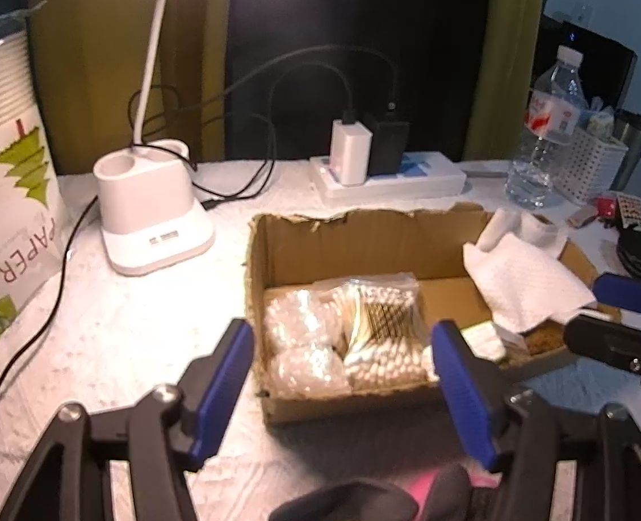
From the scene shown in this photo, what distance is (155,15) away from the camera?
0.188m

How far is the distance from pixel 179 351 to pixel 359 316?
126mm

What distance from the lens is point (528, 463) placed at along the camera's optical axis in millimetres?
52

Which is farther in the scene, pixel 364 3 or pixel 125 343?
pixel 364 3

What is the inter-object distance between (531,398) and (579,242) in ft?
1.357

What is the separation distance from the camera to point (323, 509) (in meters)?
0.146

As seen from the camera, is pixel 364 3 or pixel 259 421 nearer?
pixel 259 421

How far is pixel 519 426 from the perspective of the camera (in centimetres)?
6.5

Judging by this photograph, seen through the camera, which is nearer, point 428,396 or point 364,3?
point 428,396

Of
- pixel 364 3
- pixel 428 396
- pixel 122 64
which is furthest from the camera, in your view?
pixel 364 3

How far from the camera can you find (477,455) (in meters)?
0.070

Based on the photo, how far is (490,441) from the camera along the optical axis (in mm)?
64

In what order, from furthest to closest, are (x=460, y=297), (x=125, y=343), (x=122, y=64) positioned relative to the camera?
(x=122, y=64), (x=460, y=297), (x=125, y=343)

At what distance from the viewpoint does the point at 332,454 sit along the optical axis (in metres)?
0.183

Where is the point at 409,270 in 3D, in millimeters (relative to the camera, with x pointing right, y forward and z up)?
(74, 285, -9)

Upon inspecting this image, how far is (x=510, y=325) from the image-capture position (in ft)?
0.708

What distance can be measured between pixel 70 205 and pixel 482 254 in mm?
417

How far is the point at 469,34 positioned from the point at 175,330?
3.459 feet

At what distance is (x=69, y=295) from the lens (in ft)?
0.778

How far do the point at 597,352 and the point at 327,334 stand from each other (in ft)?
0.462

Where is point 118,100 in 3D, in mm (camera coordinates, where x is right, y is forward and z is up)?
(-253, 343, 191)

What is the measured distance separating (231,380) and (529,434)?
81mm

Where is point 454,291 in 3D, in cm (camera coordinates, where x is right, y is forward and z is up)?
(11.6, 28.7, -2.8)
